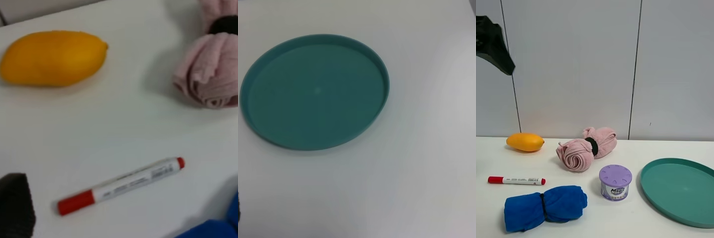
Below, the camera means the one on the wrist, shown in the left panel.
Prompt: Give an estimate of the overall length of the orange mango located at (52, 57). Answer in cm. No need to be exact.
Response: 11 cm

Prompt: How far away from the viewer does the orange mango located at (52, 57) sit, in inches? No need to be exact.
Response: 14 in

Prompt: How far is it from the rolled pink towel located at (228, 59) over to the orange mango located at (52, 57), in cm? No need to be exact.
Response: 18 cm

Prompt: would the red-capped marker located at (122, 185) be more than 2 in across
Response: Nope

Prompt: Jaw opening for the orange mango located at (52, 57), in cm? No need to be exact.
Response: 6 cm

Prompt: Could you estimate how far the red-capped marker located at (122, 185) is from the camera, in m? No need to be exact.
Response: 0.35 m

